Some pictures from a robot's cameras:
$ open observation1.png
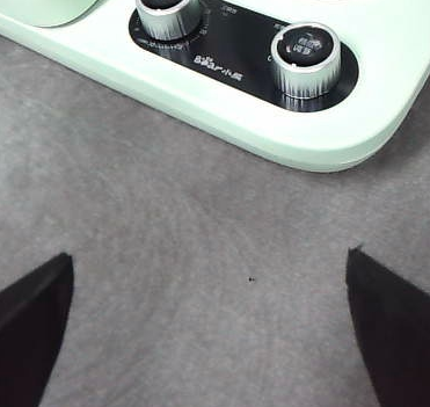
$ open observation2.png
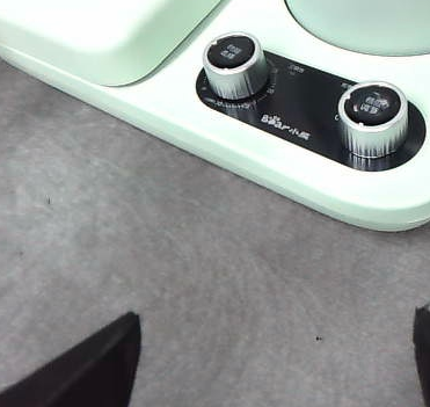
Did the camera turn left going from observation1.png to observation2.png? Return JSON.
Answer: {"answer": "yes"}
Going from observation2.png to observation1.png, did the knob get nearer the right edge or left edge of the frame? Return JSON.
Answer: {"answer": "left edge"}
